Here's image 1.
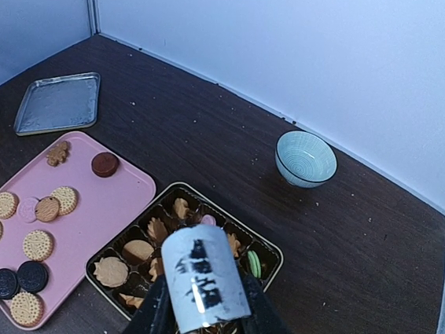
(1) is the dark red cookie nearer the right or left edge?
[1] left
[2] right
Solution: [1]
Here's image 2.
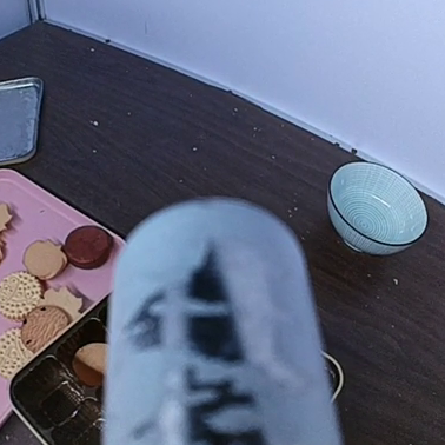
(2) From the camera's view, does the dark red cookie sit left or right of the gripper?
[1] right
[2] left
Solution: [2]
